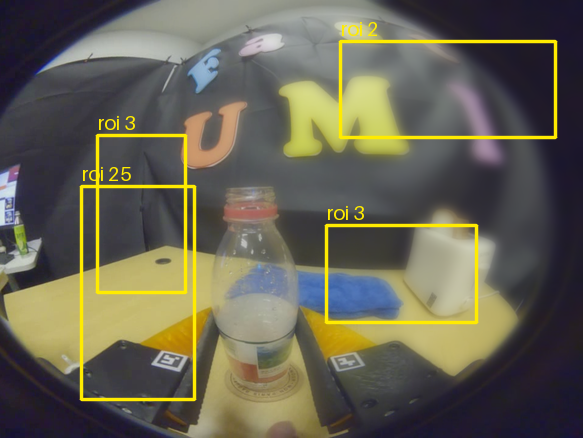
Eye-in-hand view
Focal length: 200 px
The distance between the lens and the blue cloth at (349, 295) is 37 cm.
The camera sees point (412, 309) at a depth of 30 cm.
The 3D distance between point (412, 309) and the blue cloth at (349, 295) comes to 15 cm.
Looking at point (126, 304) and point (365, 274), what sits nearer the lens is point (126, 304).
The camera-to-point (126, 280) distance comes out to 35 cm.
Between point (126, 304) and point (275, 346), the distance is 37 cm.
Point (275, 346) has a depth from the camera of 10 cm.
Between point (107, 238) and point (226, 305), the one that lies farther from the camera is point (107, 238).
